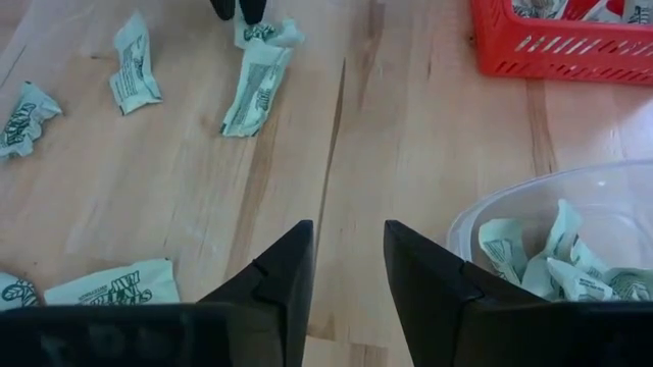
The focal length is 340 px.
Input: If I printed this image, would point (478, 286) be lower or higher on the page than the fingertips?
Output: lower
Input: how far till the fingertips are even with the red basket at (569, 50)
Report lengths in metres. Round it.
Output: 0.10
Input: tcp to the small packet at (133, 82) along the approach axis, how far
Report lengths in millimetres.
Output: 115
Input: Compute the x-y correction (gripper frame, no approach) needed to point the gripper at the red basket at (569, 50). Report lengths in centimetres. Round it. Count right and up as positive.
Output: (12, 6)
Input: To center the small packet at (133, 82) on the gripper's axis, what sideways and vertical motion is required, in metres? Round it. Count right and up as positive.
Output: (-0.13, 0.04)
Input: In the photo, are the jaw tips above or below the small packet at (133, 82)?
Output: below
